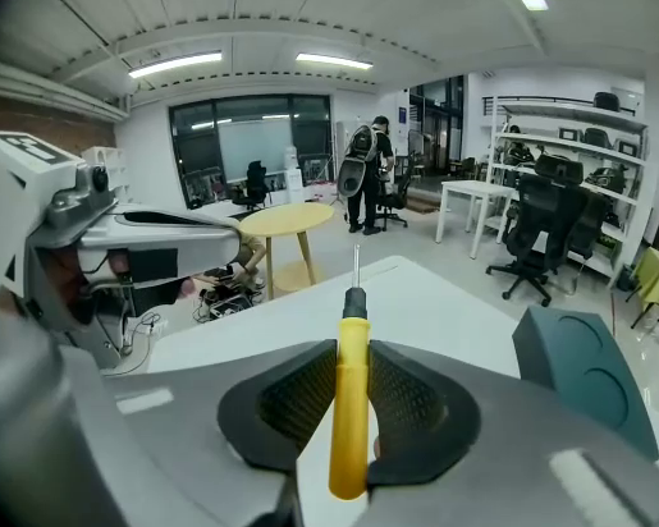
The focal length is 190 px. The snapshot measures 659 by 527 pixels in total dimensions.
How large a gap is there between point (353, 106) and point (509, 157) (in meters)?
3.749

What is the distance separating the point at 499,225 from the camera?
2109 mm

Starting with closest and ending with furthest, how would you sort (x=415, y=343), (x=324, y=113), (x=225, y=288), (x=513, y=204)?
(x=415, y=343)
(x=225, y=288)
(x=513, y=204)
(x=324, y=113)

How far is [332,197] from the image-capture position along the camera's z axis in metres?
4.245

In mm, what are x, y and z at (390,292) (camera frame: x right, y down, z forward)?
(126, 61, 384)

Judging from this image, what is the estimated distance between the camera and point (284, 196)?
451.7cm

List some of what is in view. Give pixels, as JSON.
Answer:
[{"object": "screwdriver", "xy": [349, 403]}]

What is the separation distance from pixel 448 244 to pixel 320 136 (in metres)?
3.988

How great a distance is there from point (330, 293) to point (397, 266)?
180mm

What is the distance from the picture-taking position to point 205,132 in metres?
3.379

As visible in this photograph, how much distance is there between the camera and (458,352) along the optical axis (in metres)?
0.242

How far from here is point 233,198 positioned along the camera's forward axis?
386.8 centimetres

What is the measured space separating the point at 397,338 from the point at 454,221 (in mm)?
3235

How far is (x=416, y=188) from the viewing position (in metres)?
4.297

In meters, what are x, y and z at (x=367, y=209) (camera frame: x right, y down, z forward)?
(0.523, -0.753, 2.559)

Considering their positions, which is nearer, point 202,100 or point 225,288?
point 225,288

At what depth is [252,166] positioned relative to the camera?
12.075ft
